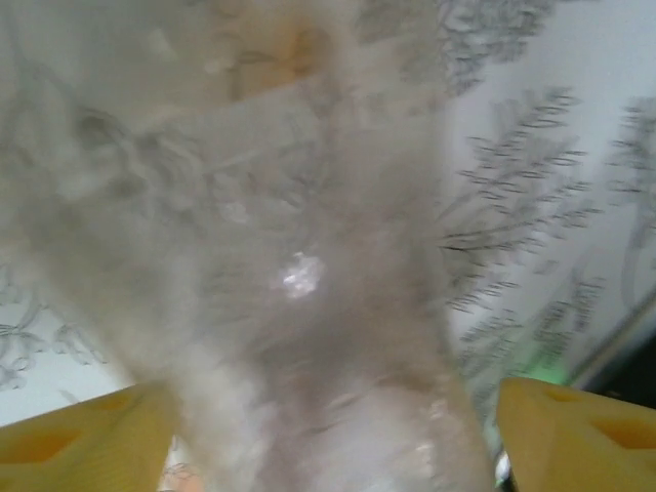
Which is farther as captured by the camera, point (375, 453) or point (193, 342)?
point (375, 453)

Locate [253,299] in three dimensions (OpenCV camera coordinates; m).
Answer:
(-0.020, 0.014, 0.105)

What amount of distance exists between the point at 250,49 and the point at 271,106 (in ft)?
0.037

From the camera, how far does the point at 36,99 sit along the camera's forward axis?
0.260 ft

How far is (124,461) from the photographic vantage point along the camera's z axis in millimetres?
73

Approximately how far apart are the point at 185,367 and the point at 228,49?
84 millimetres

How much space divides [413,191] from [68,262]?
85 millimetres

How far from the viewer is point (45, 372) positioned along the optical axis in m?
0.111

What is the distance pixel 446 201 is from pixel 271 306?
0.172ft

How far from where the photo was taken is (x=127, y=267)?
98mm

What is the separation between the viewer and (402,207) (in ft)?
0.317

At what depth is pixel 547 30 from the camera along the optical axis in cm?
8.1

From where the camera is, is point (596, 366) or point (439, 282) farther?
point (596, 366)

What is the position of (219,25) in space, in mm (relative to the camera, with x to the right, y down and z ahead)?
(-21, -42, 76)

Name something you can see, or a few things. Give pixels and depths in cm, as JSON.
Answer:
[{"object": "blurred bottle", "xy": [308, 277], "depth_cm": 10.3}]

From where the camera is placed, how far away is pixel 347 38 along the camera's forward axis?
0.259 feet

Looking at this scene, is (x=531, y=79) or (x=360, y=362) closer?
(x=531, y=79)

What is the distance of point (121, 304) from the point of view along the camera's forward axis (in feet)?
0.336
